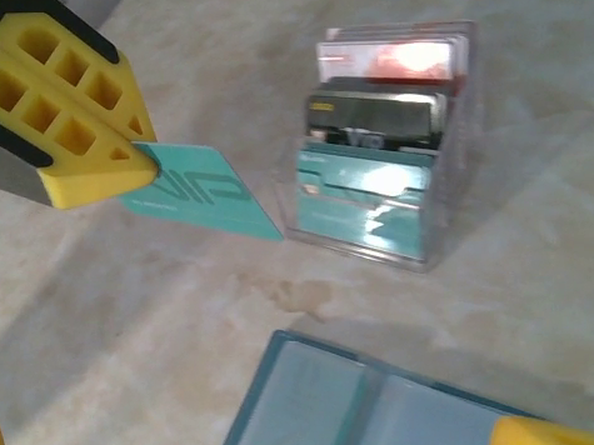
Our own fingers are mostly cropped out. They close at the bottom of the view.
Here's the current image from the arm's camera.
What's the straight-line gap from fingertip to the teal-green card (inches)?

3.9

